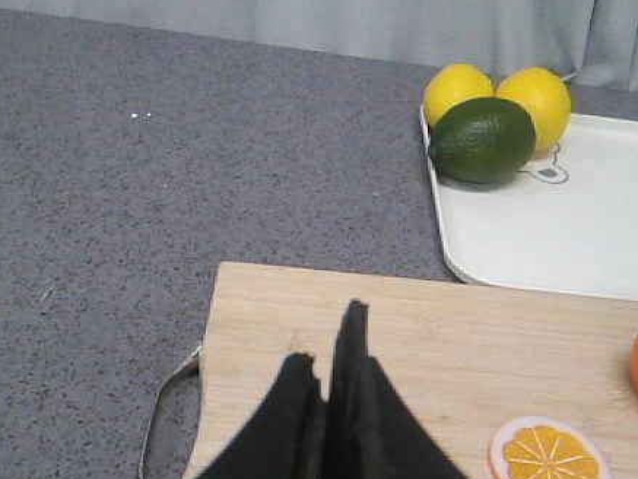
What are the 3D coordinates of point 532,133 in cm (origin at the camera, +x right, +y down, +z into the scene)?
(16.2, -8.0, 54.0)

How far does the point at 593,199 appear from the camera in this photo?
1.859ft

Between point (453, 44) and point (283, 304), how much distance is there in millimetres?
443

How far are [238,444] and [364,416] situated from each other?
1.7 centimetres

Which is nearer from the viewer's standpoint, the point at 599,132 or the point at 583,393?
the point at 583,393

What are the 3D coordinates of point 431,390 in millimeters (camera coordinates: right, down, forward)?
(58, 78, 369)

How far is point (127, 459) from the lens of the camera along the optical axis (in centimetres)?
33.3

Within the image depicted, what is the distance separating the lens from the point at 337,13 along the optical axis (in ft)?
2.36

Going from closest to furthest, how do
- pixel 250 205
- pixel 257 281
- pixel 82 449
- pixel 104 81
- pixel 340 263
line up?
1. pixel 82 449
2. pixel 257 281
3. pixel 340 263
4. pixel 250 205
5. pixel 104 81

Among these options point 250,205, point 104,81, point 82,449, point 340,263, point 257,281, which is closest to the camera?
point 82,449

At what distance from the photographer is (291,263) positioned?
0.46 metres

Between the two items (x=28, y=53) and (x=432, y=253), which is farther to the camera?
(x=28, y=53)

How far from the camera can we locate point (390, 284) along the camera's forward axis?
431mm

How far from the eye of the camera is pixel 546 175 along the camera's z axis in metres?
0.59

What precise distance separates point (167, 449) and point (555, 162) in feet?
1.37

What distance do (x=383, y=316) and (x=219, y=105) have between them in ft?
0.96

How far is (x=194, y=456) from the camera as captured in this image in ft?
1.05

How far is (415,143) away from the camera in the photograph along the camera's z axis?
2.000ft

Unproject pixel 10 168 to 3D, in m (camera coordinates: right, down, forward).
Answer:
(-0.213, -0.049, 0.505)

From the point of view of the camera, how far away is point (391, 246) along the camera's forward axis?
488mm

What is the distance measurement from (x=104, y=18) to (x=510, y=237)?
1.516 feet

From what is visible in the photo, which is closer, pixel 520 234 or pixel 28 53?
pixel 520 234

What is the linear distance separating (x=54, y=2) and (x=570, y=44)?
51.5 cm
